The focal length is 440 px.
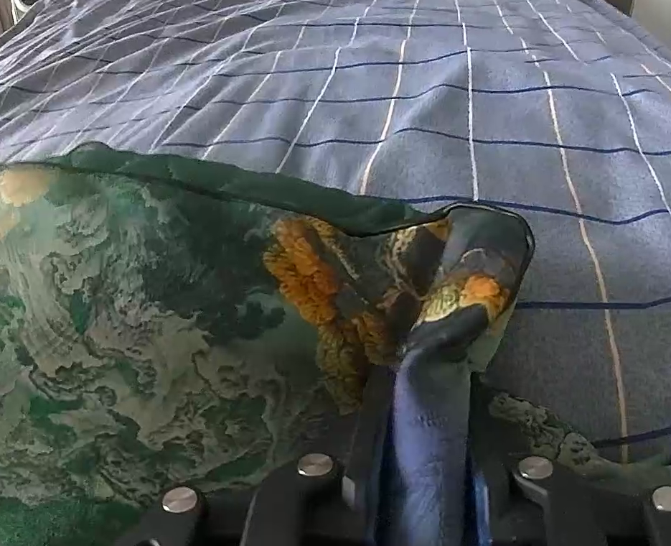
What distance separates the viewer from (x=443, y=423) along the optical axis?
88 millimetres

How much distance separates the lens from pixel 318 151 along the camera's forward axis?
225 millimetres

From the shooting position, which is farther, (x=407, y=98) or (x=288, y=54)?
(x=288, y=54)

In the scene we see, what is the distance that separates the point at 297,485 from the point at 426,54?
0.32 meters

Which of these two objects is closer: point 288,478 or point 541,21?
point 288,478

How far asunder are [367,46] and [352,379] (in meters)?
0.30

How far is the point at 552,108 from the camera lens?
22.6 cm

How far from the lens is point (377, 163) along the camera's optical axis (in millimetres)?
207

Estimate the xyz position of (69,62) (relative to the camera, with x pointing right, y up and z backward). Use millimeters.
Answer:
(-329, 239, -414)

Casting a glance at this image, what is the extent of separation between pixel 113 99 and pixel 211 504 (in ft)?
1.19

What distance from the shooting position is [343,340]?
13.4 cm

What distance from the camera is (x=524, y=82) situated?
0.25 metres

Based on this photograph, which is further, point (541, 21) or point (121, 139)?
point (541, 21)

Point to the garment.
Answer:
[69,343]

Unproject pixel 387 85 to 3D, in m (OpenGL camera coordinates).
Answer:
(0.031, 0.123, -0.271)

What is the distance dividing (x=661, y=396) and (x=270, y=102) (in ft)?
0.88

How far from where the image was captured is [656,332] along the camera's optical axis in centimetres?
12.7

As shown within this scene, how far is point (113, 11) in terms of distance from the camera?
0.75 meters
